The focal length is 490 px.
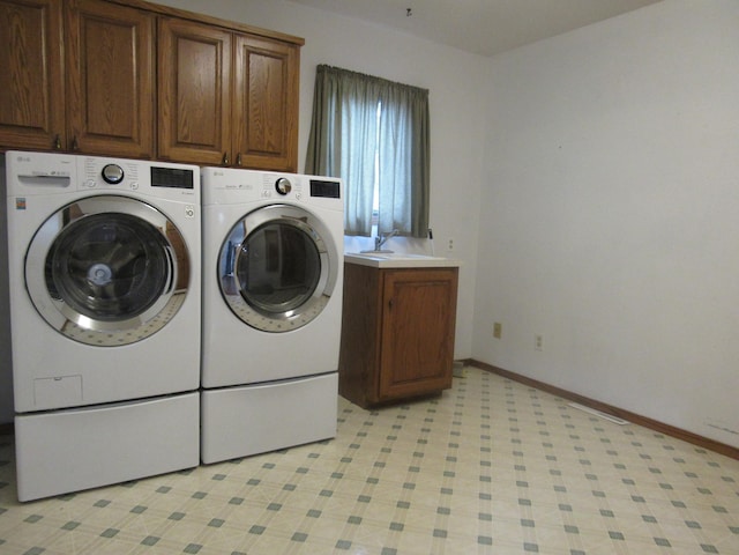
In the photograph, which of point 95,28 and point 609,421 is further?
point 609,421

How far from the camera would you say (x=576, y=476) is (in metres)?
2.21

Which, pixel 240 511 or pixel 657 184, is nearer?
pixel 240 511

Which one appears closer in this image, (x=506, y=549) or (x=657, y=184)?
(x=506, y=549)

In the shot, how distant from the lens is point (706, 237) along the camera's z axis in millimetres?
2553

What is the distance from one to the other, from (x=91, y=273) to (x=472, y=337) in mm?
2846

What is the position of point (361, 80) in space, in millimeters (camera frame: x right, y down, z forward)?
(-48, -1260, 3148)

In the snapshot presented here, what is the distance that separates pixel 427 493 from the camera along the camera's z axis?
80.0 inches

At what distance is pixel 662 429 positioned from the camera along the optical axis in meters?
2.74

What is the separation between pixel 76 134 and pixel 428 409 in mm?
2292

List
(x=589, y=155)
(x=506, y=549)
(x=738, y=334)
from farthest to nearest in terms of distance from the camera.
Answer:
(x=589, y=155) → (x=738, y=334) → (x=506, y=549)

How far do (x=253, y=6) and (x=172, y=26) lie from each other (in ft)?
2.58

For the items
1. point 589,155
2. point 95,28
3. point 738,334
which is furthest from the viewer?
point 589,155

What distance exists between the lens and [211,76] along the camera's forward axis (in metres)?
2.29

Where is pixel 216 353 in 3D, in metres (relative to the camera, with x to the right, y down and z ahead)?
(-0.66, 0.32, 2.11)

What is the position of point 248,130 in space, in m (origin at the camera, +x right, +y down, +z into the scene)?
(-0.59, -0.72, 2.42)

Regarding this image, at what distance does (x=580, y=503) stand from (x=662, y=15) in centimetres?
256

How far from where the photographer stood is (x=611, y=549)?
1709 mm

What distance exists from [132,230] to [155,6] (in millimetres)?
1009

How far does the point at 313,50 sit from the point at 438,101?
1.02 metres

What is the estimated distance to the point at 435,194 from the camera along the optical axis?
366cm

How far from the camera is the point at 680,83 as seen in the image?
2631 millimetres

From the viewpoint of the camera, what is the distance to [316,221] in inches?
89.9
